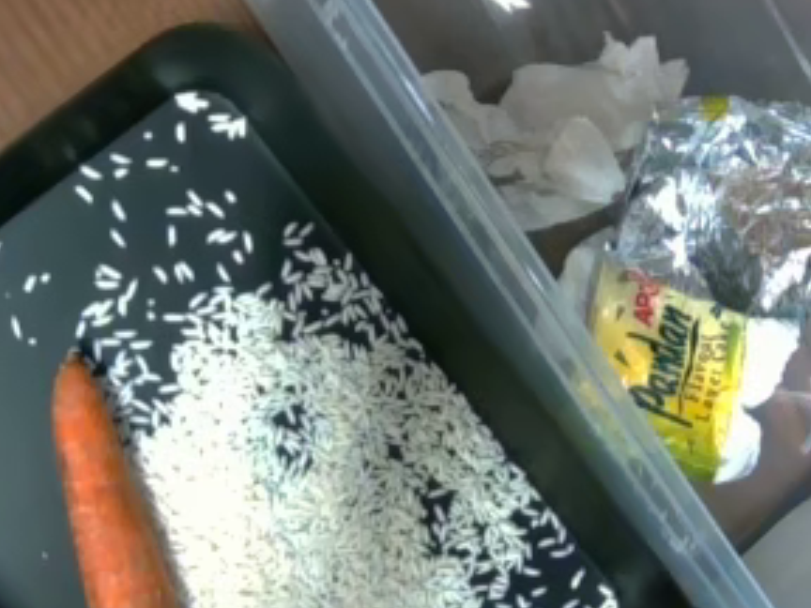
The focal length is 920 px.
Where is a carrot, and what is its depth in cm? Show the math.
Location: (133, 600)
Edge pixels: (83, 574), (162, 557)
Size in the image = √((162 − 83)² + (574 − 557)²) = 81 px
Real size ≈ 2.3 cm
Depth = focal length × real size / size in the image = 920 × 2.3 / 81 = 26.1 cm
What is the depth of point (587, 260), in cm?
32.3
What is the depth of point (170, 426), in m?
0.29
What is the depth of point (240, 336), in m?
0.30
